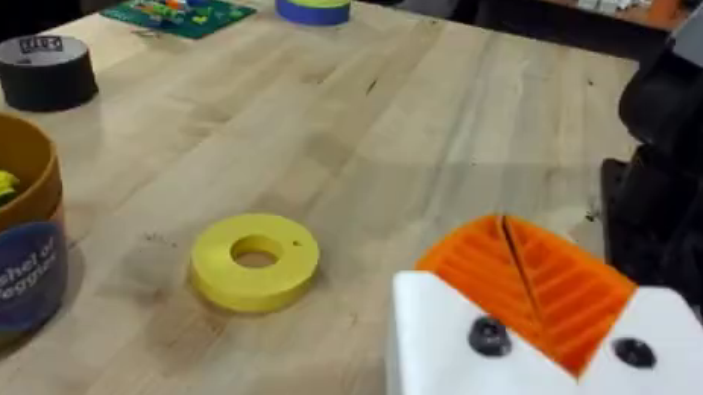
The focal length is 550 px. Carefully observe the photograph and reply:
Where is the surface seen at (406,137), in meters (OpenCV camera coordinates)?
(0.059, -0.064, 0.588)

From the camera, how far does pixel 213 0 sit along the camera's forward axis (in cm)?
88.6

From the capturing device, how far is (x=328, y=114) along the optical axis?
0.613 metres

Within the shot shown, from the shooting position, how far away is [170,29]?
77.4 centimetres

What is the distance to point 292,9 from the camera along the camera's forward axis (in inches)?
33.78

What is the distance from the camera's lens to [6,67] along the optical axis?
0.539 m

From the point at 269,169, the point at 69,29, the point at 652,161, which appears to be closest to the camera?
the point at 652,161

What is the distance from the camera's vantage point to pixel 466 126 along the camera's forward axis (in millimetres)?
623

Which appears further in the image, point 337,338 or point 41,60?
point 41,60

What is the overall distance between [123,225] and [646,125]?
1.332 ft

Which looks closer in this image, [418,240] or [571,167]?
[418,240]

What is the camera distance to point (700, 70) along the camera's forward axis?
1.296 feet

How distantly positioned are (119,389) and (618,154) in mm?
544

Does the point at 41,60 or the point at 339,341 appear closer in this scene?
the point at 339,341

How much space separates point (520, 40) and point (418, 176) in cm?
49.6

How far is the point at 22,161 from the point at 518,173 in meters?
0.422

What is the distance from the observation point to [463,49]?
83.4 centimetres

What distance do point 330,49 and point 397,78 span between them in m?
0.118

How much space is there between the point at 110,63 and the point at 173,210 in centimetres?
31.6

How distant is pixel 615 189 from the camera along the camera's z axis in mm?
516

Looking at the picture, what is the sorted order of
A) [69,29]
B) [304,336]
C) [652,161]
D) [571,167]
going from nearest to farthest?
1. [304,336]
2. [652,161]
3. [571,167]
4. [69,29]

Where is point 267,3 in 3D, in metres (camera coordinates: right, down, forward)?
(-0.135, -0.313, 0.904)

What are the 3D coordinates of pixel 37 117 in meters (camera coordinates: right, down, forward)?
(-0.305, -0.077, 0.548)
